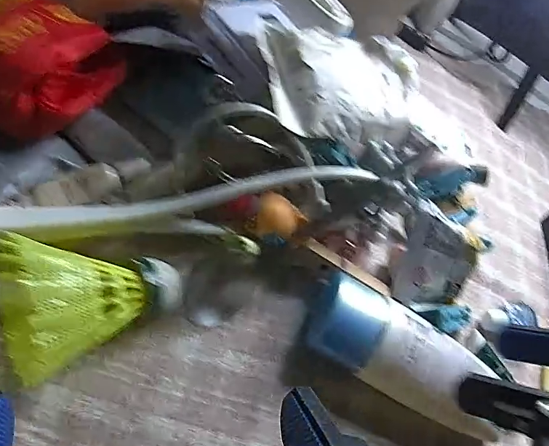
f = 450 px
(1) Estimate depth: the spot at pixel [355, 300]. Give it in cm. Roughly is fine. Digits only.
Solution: 20
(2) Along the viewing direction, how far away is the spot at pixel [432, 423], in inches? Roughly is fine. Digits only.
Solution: 9
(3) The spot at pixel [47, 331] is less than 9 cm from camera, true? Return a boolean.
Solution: false
